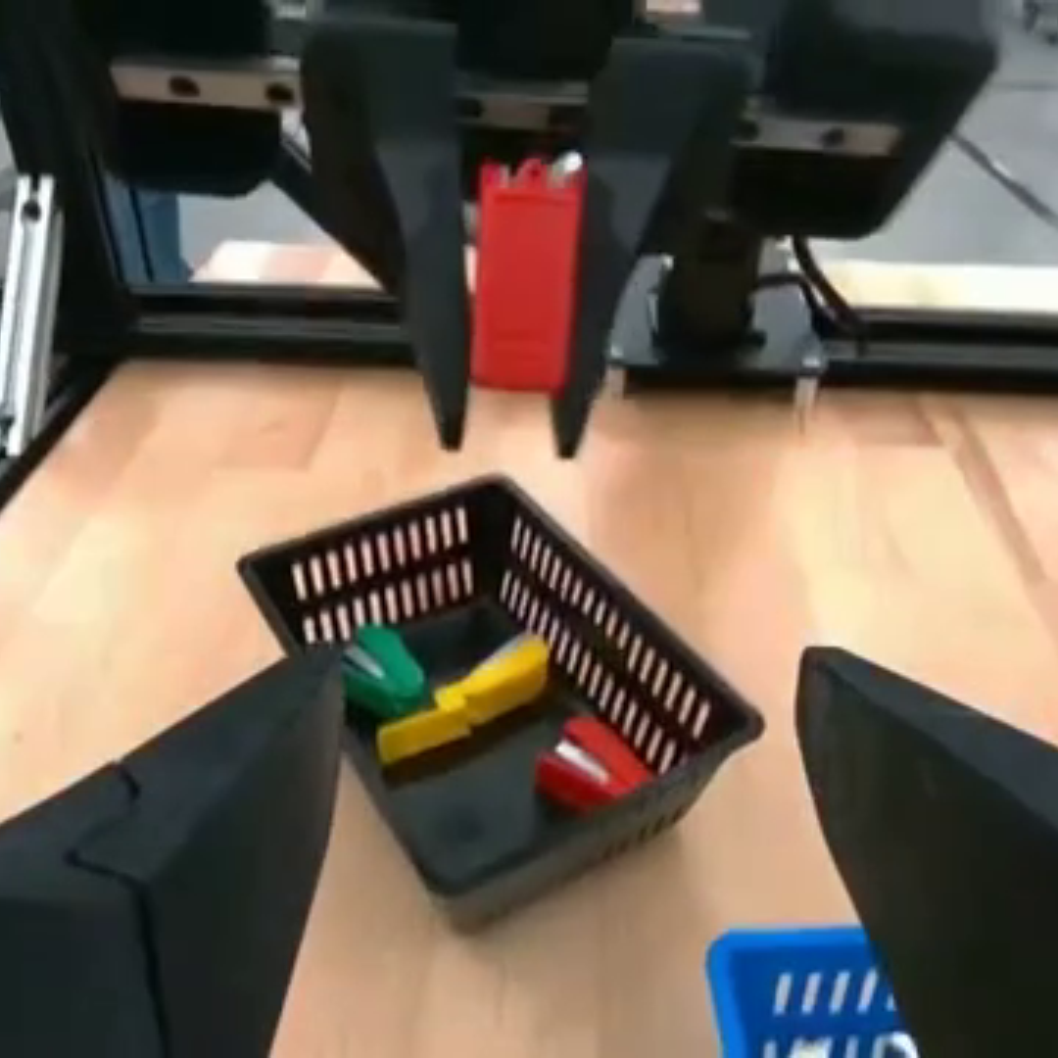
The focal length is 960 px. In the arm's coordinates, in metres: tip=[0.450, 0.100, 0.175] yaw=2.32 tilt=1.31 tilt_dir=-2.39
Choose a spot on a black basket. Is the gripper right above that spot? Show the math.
Black basket: at (456, 568)
Where the gripper would land: below the picture
Offset right in the picture: about -0.026 m
Offset up in the picture: about 0.225 m
Picture right, in the arm's axes = (cos(yaw), sin(yaw)) = (cos(2.32), sin(2.32)) = (-0.681, 0.732)
Picture up, in the arm's axes = (-sin(yaw), cos(yaw)) = (-0.732, -0.681)
Move = offset right * picture right + offset up * picture up = -0.026 * (-0.681, 0.732) + 0.225 * (-0.732, -0.681) = (-0.147, -0.172) m
Target = tip + move = (0.450, 0.100) + (-0.147, -0.172) = (0.303, -0.072) m
Length of the move = sqrt((-0.147)^2 + (-0.172)^2) = 0.226 m
Lined up (within 0.02 m)? 0.226 >= 0.02, so no
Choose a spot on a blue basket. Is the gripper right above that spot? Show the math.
Blue basket: at (797, 983)
Where the gripper would land: below the picture
Offset right in the picture: about 0.061 m
Offset up in the picture: about 0.043 m
Picture right, in the arm's axes = (cos(yaw), sin(yaw)) = (cos(2.32), sin(2.32)) = (-0.681, 0.732)
Picture up, in the arm's axes = (-sin(yaw), cos(yaw)) = (-0.732, -0.681)
Move = offset right * picture right + offset up * picture up = 0.061 * (-0.681, 0.732) + 0.043 * (-0.732, -0.681) = (-0.073, 0.015) m
Target = tip + move = (0.450, 0.100) + (-0.073, 0.015) = (0.377, 0.115) m
Length of the move = sqrt((-0.073)^2 + 0.015^2) = 0.075 m
Lined up (within 0.02 m)? 0.075 >= 0.02, so no
